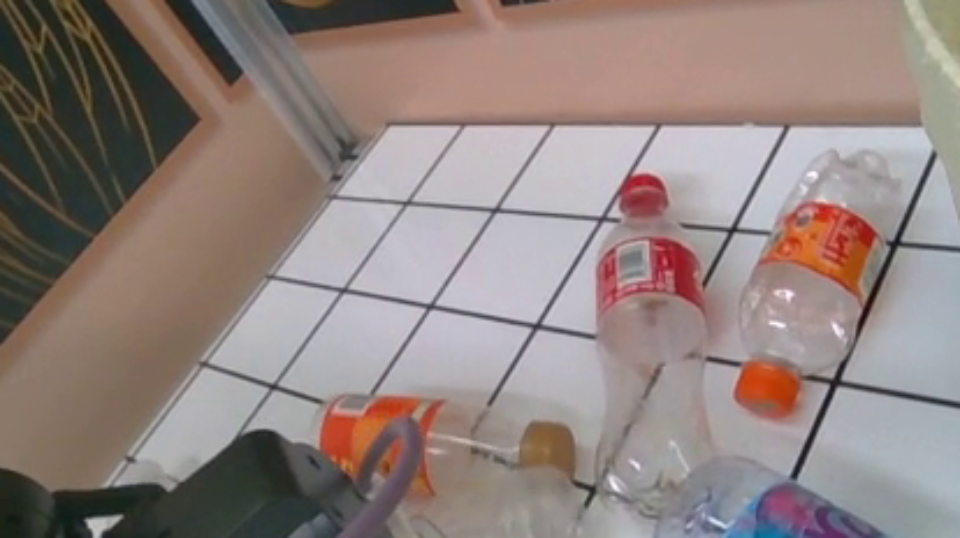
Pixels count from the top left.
(1) How wide do my fingers need to spread to hold the bottle at [810, 284]? (in inches) Reply in plain English.
Solution: Roughly 2.3 in.
